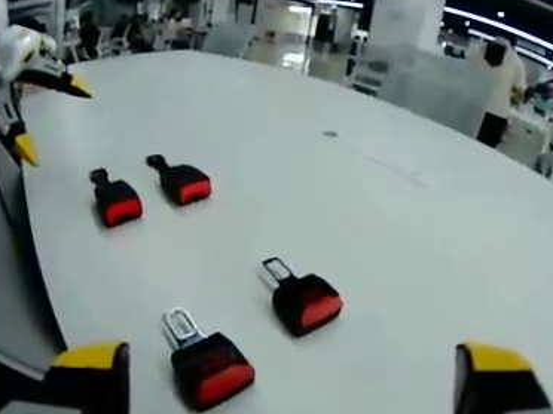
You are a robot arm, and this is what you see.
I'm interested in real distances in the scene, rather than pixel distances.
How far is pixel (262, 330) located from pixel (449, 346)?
Roughly 18.5 centimetres
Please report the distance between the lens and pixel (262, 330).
Roughly 25.6 centimetres
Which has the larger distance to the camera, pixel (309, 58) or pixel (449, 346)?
Pixel (309, 58)
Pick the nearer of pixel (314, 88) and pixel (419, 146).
Pixel (419, 146)
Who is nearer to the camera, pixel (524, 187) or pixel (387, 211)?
Pixel (387, 211)
